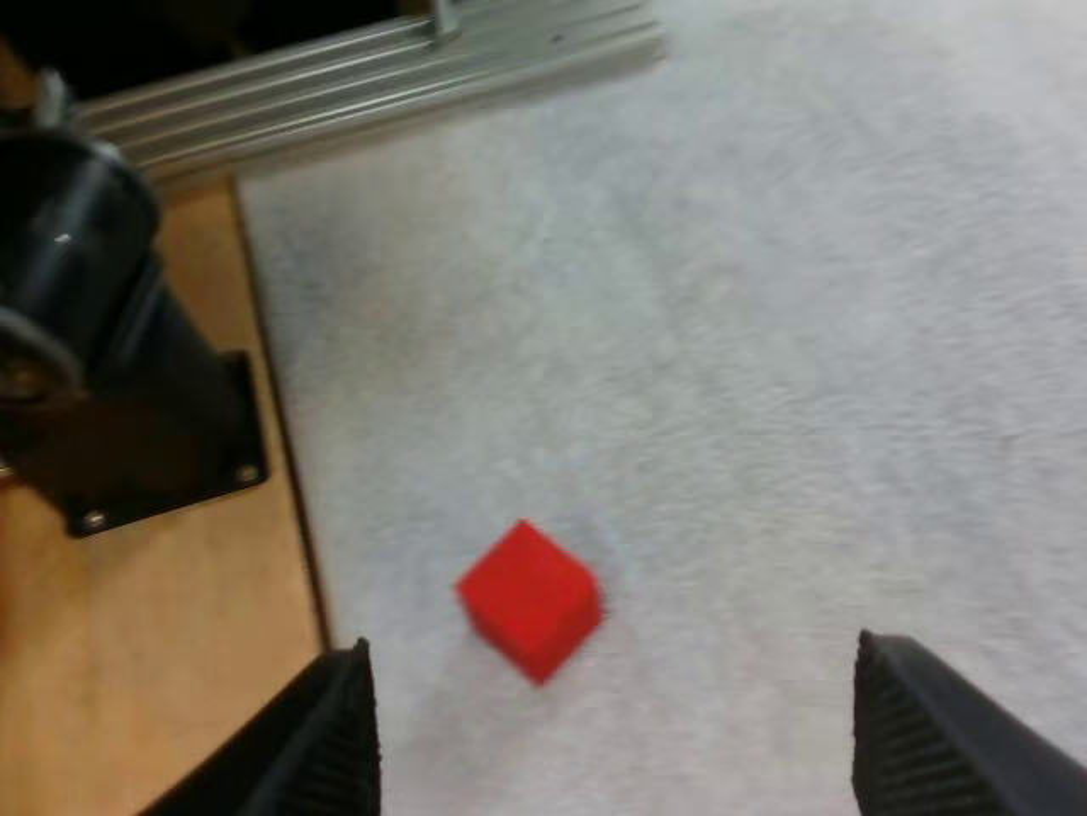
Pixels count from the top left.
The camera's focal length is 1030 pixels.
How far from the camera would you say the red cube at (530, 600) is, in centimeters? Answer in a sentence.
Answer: The camera is separated from the red cube at (530, 600) by 37.9 cm.
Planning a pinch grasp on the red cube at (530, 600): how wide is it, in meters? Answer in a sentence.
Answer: To grasp the red cube at (530, 600), the gripper must open about 0.052 m.
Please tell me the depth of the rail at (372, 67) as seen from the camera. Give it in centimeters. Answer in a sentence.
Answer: The distance between the lens and the rail at (372, 67) is 59.6 cm.
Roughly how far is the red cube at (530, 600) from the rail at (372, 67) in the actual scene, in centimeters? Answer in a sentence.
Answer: The estimated distance from the rail at (372, 67) to the red cube at (530, 600) is 35.9 cm.
